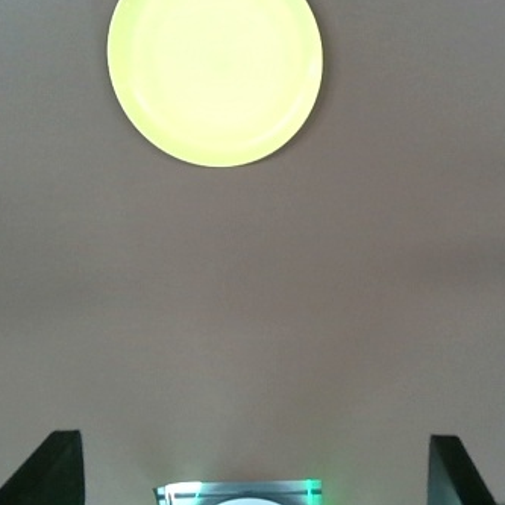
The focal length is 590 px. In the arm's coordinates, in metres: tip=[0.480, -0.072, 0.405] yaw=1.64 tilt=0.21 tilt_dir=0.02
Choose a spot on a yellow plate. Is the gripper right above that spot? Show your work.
Yellow plate: pixel (214, 37)
Where the gripper would land: (289, 157)
Offset right in the image ≈ -0.065 m
Offset up in the image ≈ 0.109 m
Image right, in the arm's axes = (cos(yaw), sin(yaw)) = (cos(1.64), sin(1.64)) = (-0.069, 0.998)
Image up, in the arm's axes = (-sin(yaw), cos(yaw)) = (-0.998, -0.069)
Move = offset right × image right + offset up × image up = -0.065 × (-0.069, 0.998) + 0.109 × (-0.998, -0.069) = (-0.104, -0.072) m
Target = tip + move = (0.480, -0.072) + (-0.104, -0.072) = (0.376, -0.144) m
Length of the move = √((-0.104)² + (-0.072)²) = 0.126 m
Lined up (within 0.02 m)? 0.126 ≥ 0.02, so no
